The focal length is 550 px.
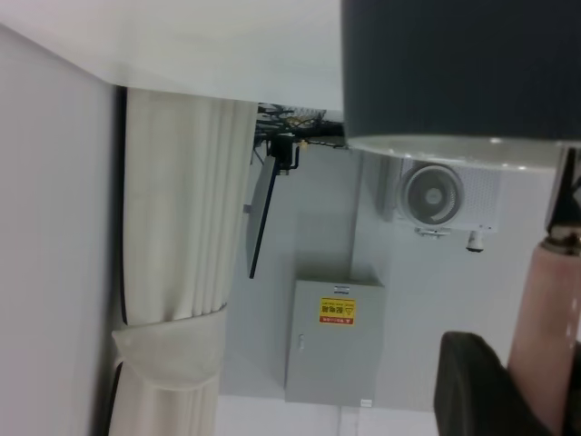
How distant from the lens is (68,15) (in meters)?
0.37

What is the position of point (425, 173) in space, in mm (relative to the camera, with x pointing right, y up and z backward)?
(682, 240, -2710)

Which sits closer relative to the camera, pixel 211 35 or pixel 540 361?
pixel 540 361

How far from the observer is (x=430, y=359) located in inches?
114.93

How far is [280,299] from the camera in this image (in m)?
2.96

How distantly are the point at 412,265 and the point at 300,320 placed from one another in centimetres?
65.2

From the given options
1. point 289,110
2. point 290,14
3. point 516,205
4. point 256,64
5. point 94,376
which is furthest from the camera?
point 516,205

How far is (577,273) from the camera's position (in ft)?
0.33

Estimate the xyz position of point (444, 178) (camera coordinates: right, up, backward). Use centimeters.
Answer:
(77.3, 21.7, -270.5)

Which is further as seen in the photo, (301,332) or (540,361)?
(301,332)

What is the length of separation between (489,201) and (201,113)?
2.31 m

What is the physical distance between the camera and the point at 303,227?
9.562 feet

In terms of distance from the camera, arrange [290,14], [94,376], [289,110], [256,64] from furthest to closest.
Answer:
[289,110], [94,376], [256,64], [290,14]

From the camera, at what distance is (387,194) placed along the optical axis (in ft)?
9.40

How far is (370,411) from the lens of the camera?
2.97 m

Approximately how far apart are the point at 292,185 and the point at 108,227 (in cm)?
216.8

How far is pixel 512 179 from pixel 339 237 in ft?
2.99

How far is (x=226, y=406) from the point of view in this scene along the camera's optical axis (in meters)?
3.04

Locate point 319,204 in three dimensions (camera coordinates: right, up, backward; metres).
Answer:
(0.174, 0.095, -2.897)

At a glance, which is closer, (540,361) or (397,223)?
(540,361)

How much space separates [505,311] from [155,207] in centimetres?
254.2

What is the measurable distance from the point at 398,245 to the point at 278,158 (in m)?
1.14

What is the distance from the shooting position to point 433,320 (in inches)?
114.25
